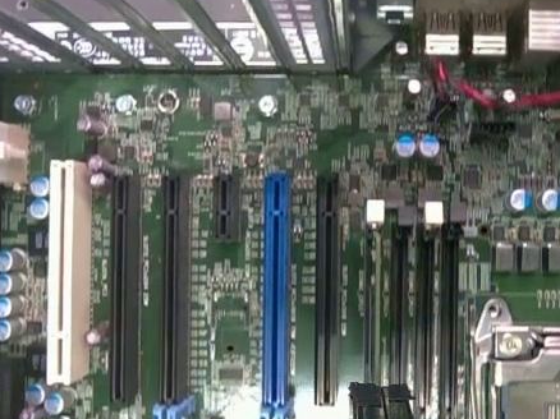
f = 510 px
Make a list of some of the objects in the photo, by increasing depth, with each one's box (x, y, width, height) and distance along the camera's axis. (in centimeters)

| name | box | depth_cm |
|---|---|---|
| white expansion slot | [46, 160, 46, 225] | 19.3 |
| silver blue capacitor | [418, 134, 23, 26] | 19.7 |
| silver blue capacitor | [394, 134, 23, 24] | 19.7 |
| silver blue capacitor | [28, 198, 22, 23] | 19.7 |
| black expansion slot | [212, 172, 30, 69] | 19.8 |
| silver blue capacitor | [29, 175, 21, 23] | 19.8 |
| black expansion slot | [315, 174, 26, 231] | 20.0 |
| black memory slot | [414, 229, 22, 189] | 20.2 |
| black expansion slot | [109, 175, 33, 229] | 20.3 |
| black memory slot | [389, 225, 20, 160] | 20.4 |
| black expansion slot | [160, 175, 32, 227] | 20.4 |

